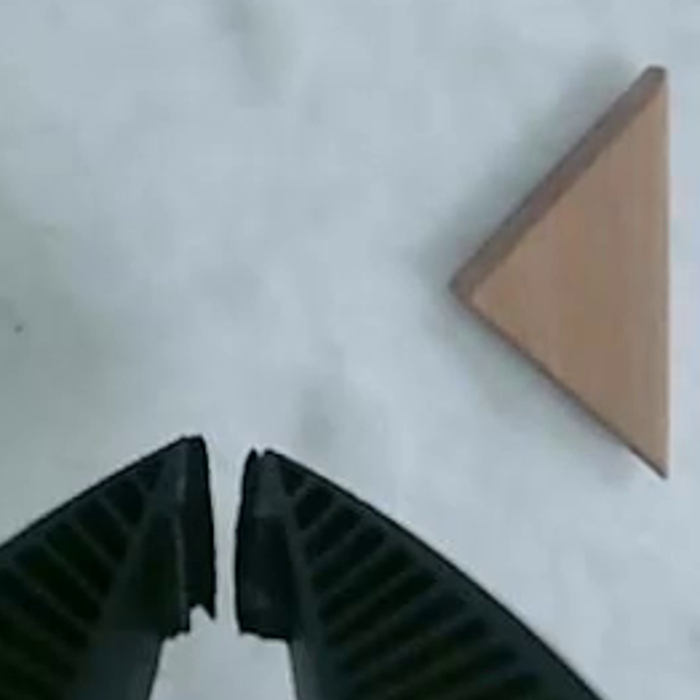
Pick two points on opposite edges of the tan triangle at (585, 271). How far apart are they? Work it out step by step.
Real size ≈ 2.4 cm
Edges: (458, 271), (669, 271)
Size in pixels = 669 - 458 = 211 px
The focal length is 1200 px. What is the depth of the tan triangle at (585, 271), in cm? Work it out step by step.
Distance = focal length * real size / size in pixels = 1200 * 2.4 / 211 = 13.6 cm
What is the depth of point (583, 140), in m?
0.14
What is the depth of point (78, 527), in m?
0.11
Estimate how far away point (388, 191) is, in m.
0.14
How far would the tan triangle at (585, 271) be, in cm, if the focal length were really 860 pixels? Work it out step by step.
Distance = focal length * real size / size in pixels = 860 * 2.4 / 211 = 9.8 cm
